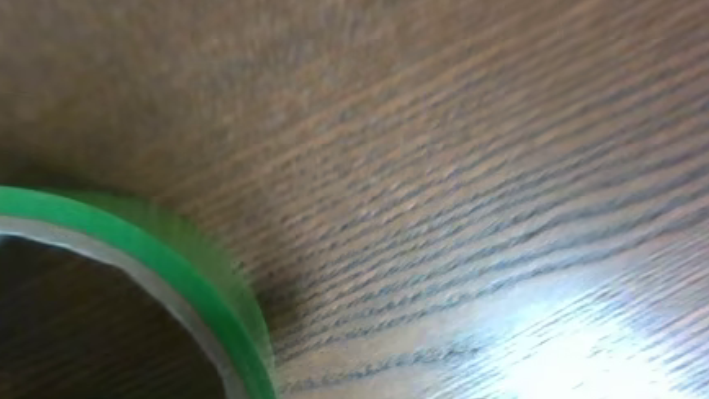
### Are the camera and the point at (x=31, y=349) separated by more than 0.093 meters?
yes

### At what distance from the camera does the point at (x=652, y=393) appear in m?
0.148 meters

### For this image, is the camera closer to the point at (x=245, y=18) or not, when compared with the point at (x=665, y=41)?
yes

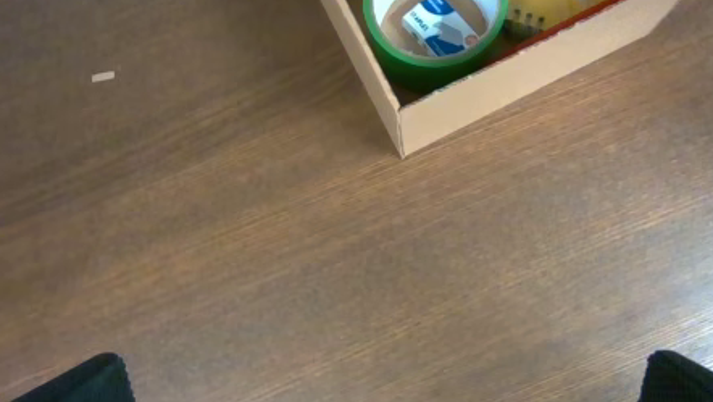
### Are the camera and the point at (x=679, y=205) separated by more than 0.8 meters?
no

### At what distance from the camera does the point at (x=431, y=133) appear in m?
0.332 meters

